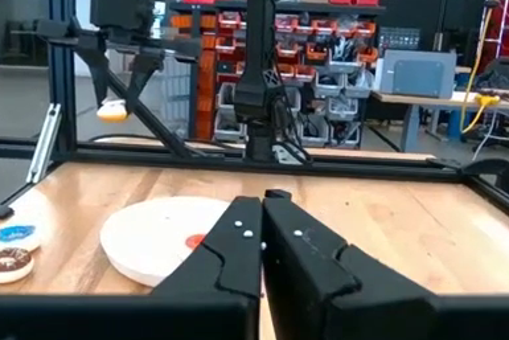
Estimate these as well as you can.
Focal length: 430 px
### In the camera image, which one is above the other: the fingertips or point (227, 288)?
In the camera image, the fingertips are above point (227, 288).

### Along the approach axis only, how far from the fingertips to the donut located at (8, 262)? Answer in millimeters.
258 millimeters from the fingertips.

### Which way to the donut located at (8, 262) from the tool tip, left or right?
Easy: left.

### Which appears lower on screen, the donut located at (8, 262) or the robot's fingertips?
The donut located at (8, 262) is lower in the frame.

